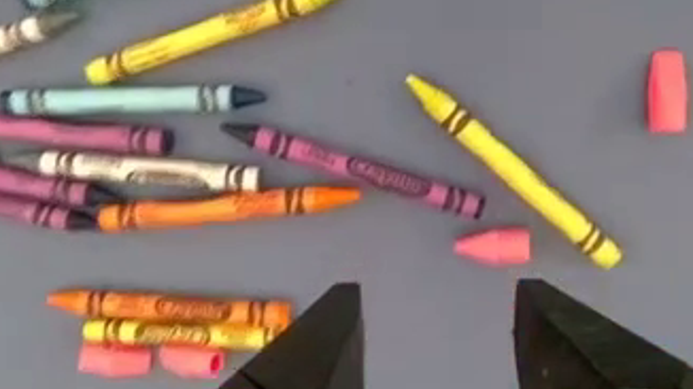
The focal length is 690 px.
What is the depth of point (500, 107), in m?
0.225
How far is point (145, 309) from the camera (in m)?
0.250
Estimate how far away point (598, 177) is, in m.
0.228
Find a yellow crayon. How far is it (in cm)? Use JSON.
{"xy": [511, 173], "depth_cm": 22.5}
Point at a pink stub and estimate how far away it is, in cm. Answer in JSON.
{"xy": [494, 247], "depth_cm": 23.2}
